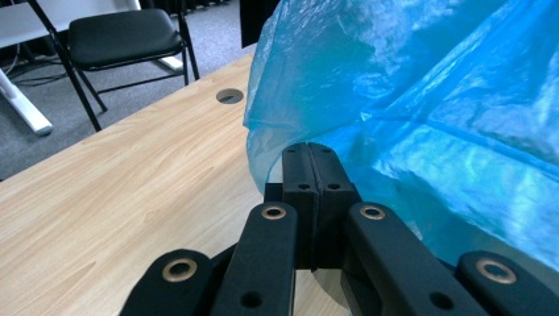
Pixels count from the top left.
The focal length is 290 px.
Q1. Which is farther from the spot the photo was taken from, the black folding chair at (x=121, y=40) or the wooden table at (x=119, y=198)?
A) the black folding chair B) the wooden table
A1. A)

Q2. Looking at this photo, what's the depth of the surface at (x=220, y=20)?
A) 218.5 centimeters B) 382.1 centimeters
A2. A)

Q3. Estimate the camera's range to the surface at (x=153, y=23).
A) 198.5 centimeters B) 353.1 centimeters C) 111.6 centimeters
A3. C)

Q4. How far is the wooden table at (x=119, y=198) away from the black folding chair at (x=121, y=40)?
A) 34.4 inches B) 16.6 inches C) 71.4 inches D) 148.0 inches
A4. A)

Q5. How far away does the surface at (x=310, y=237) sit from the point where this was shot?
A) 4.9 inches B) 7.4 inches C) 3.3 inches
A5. C)

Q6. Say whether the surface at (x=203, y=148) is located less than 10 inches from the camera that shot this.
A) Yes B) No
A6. B)

